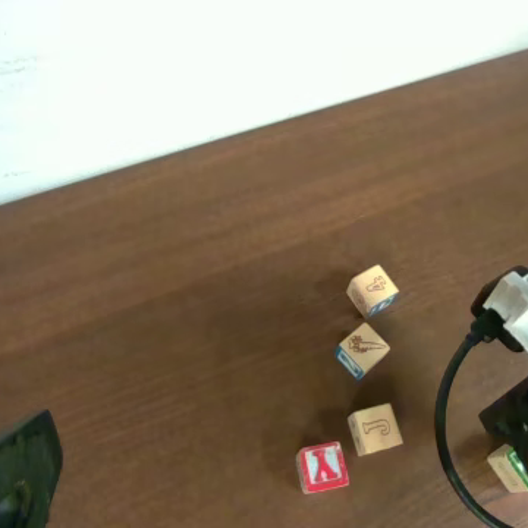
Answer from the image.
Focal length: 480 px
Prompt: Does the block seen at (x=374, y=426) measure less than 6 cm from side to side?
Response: yep

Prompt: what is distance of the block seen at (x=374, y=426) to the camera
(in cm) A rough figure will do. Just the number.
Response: 36

